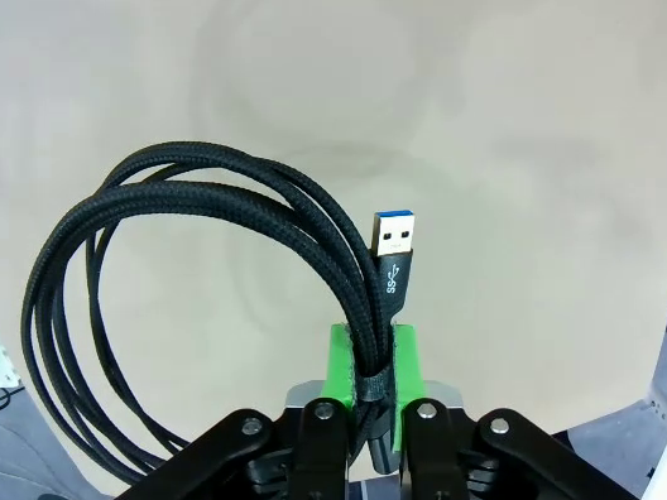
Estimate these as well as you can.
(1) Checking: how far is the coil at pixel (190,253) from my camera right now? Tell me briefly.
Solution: The distance from the camera to the coil at pixel (190,253) is 29.5 cm.
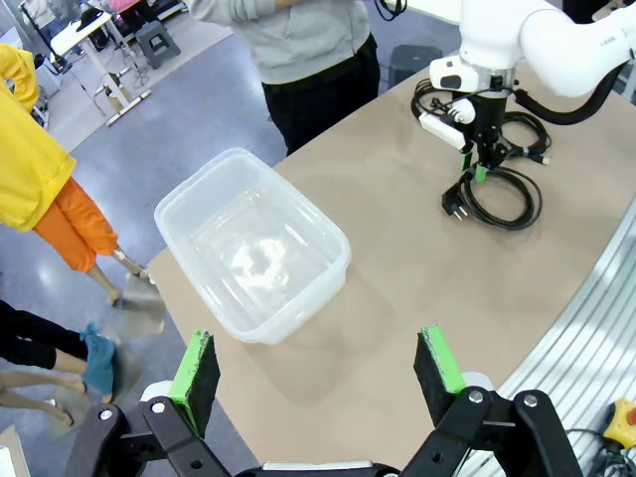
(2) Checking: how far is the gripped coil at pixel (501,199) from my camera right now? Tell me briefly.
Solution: The distance from the camera to the gripped coil at pixel (501,199) is 60.3 cm.
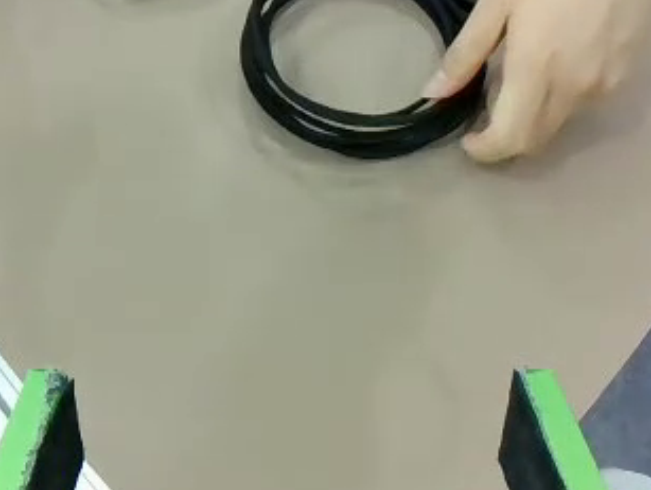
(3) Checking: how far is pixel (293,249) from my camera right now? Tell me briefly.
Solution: The distance from the camera to pixel (293,249) is 41.3 cm.
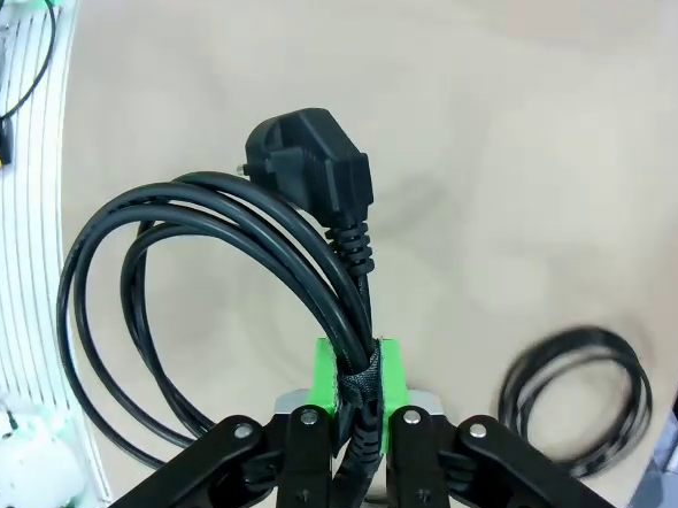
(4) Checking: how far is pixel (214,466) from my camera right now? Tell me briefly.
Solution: The distance from the camera to pixel (214,466) is 8.4 cm.
